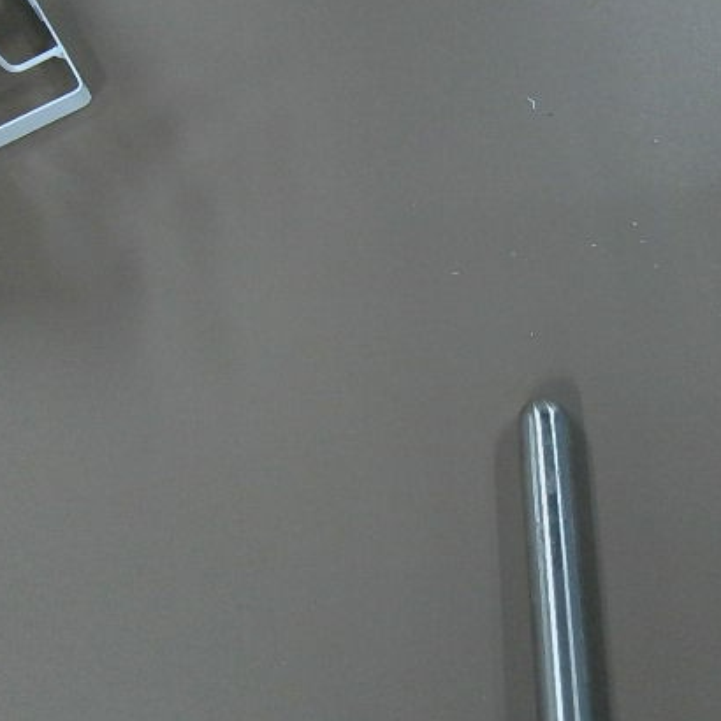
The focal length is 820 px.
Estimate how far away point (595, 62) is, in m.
0.44
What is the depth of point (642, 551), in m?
0.39
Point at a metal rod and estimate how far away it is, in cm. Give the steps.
Pixel: (547, 473)
Edges: (529, 565), (578, 561)
Apparent size = √((578 - 529)² + (565 - 561)²) = 49 px
Actual size ≈ 2.2 cm
Depth = focal length · actual size / apparent size = 820 · 2.2 / 49 = 36.8 cm
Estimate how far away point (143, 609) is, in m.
0.36
